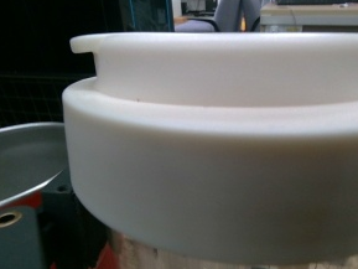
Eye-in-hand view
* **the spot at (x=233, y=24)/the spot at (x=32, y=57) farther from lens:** the spot at (x=233, y=24)
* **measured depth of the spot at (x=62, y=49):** 4.1 ft
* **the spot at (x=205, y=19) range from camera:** 9.9 ft
